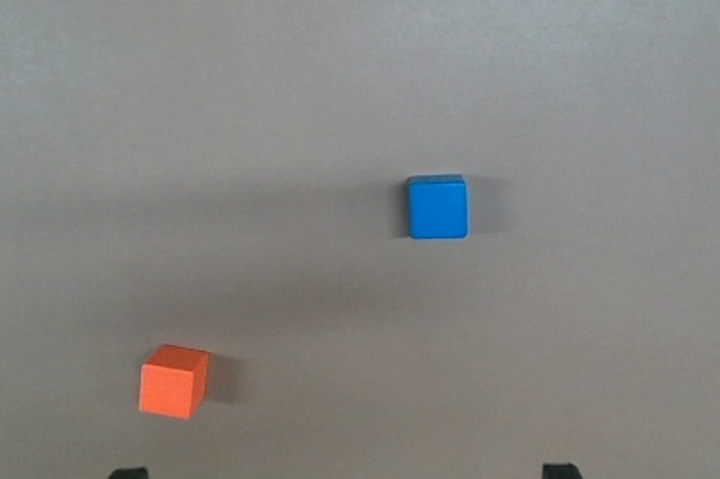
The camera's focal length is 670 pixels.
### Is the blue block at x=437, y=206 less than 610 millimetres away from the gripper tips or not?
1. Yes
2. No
1.

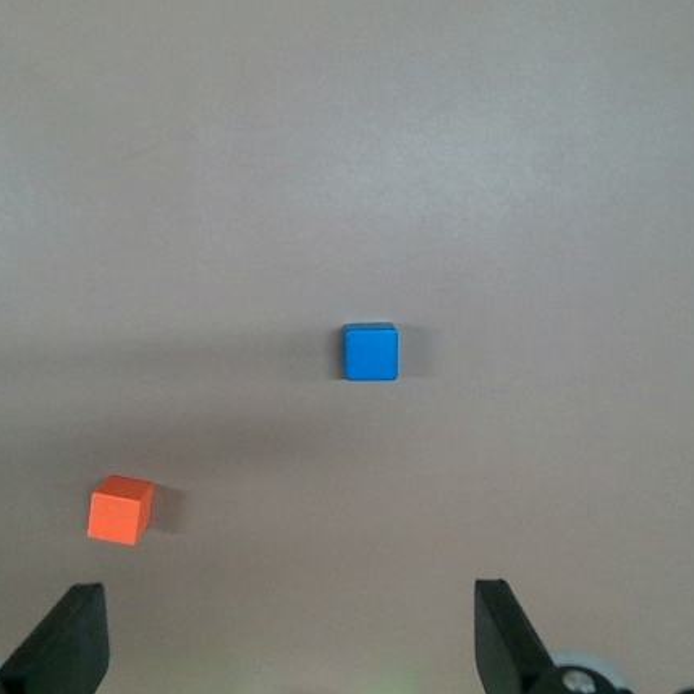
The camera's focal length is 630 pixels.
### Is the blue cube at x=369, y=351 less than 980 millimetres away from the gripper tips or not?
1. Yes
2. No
1.

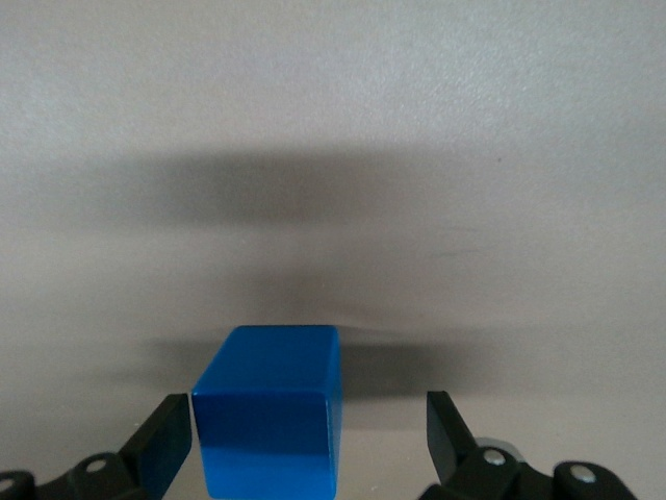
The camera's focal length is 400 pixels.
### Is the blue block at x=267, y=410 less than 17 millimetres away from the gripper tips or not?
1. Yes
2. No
2.

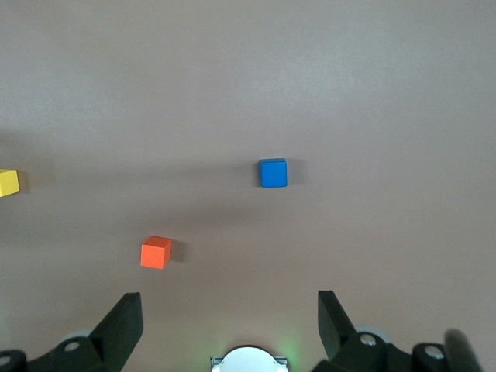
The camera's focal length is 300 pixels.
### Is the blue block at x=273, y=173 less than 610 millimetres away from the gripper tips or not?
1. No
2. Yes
2.

